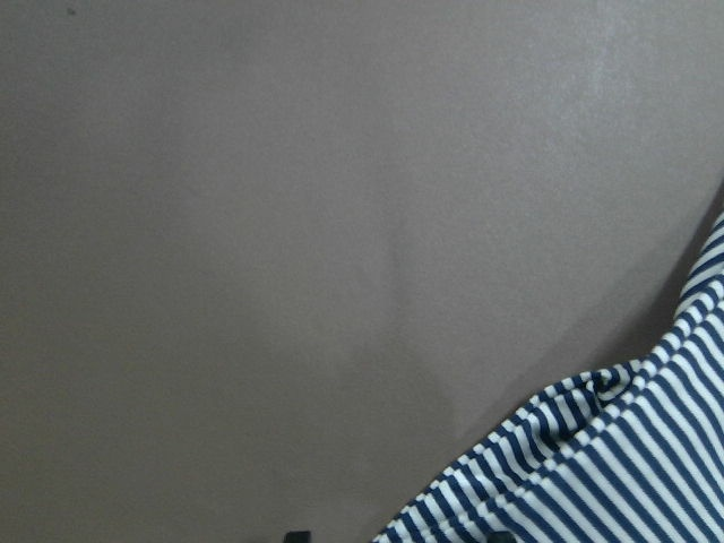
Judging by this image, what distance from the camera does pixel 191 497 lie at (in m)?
0.16

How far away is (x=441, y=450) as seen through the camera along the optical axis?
0.17 metres

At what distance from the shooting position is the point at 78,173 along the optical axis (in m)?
0.17

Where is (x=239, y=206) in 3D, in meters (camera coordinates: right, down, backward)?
(-0.040, -0.022, -0.172)

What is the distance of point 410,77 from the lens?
186mm

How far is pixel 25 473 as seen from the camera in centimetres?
15.6

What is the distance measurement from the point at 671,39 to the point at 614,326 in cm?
11.4

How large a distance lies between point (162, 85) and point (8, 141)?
51 millimetres

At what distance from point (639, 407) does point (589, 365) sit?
1.09 inches

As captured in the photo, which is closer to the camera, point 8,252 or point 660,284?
point 8,252

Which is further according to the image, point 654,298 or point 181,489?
point 654,298

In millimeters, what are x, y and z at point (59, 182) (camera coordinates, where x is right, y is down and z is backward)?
(-96, -29, -165)

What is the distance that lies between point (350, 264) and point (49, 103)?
109 millimetres

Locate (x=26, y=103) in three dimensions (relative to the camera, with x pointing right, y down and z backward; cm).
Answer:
(-10.7, -5.5, -16.7)

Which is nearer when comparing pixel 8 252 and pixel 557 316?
pixel 8 252

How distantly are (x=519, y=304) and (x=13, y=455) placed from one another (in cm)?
16.6

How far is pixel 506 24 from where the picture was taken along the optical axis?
193 mm

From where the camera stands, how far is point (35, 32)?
17.0 centimetres

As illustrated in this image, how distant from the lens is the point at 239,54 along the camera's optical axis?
178 millimetres

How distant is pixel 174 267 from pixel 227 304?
21 millimetres

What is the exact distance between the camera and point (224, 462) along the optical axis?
0.16m
